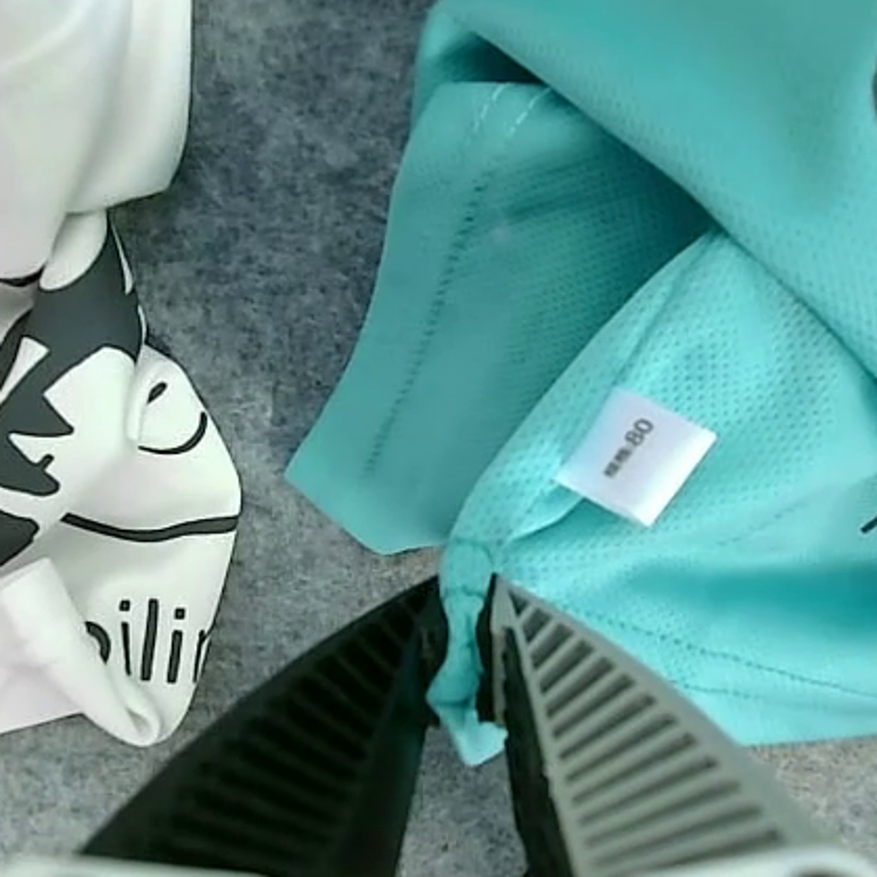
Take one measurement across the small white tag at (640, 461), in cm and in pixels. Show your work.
Physical span ≈ 1.6 cm
Opposite edges: (592, 429), (679, 487)
Apparent span = √((679 - 592)² + (487 - 429)²) = 105 px
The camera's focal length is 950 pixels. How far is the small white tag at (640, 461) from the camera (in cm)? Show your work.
Distance = focal length × physical span / apparent span = 950 × 1.6 / 105 = 14.5 cm
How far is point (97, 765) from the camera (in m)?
0.250
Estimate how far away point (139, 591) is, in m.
0.202
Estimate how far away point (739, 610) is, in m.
0.174
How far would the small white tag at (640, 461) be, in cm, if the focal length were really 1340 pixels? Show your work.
Distance = focal length × physical span / apparent span = 1340 × 1.6 / 105 = 20.4 cm
